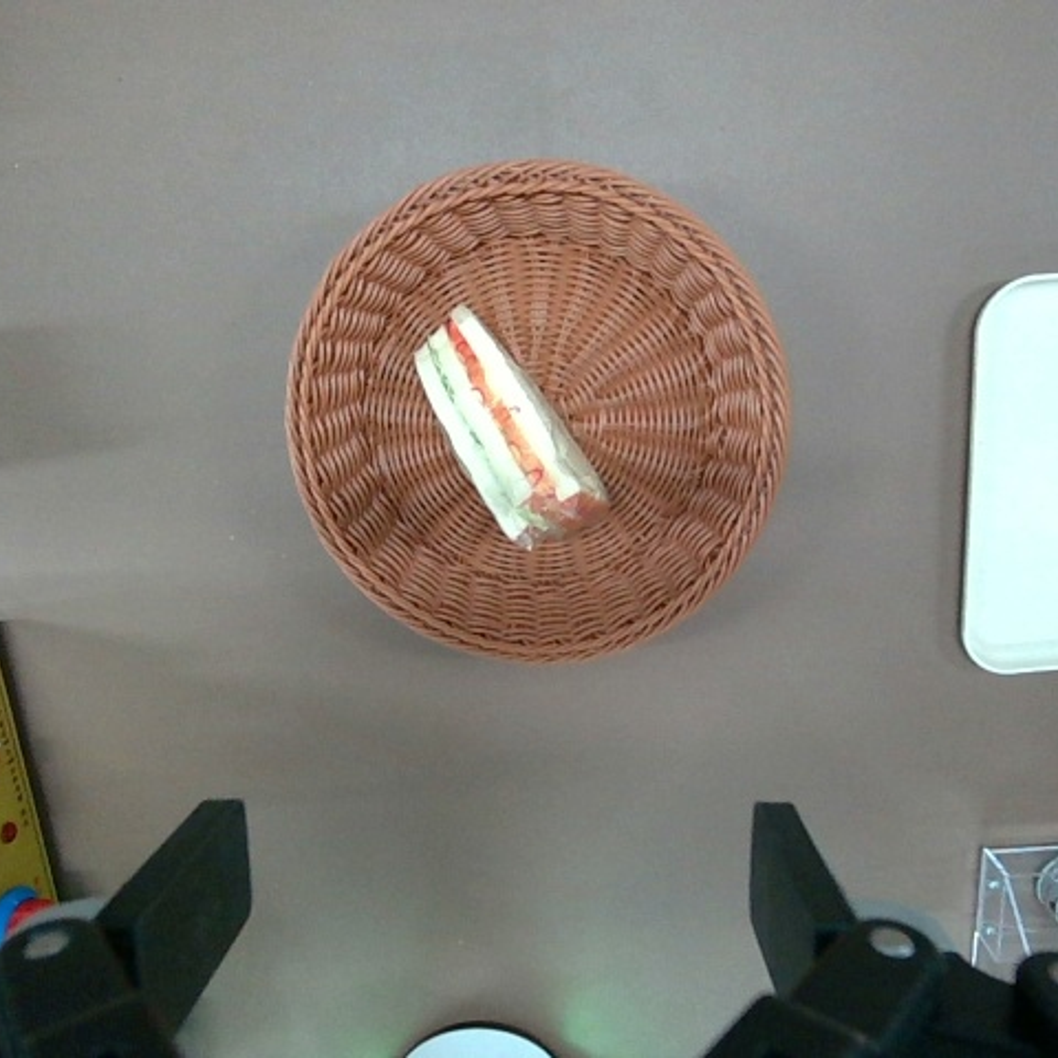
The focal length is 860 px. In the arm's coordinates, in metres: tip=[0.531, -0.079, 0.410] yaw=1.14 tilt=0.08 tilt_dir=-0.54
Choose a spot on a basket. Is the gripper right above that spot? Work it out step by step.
Basket: at (605, 287)
Where the gripper would land: (547, 509)
Offset right in the image ~ 0.033 m
Offset up in the image ~ 0.113 m
Image right, in the arm's axes = (cos(yaw), sin(yaw)) = (cos(1.14), sin(1.14)) = (0.418, 0.909)
Image up, in the arm's axes = (-sin(yaw), cos(yaw)) = (-0.909, 0.418)
Move = offset right * image right + offset up * image up = 0.033 * (0.418, 0.909) + 0.113 * (-0.909, 0.418) = (-0.089, 0.077) m
New position = tip + move = (0.531, -0.079) + (-0.089, 0.077) = (0.442, -0.002) m
Distance to move = sqrt((-0.089)**2 + 0.077**2) = 0.118 m
Lined up (within 0.02 m)? 0.118 >= 0.02, so no
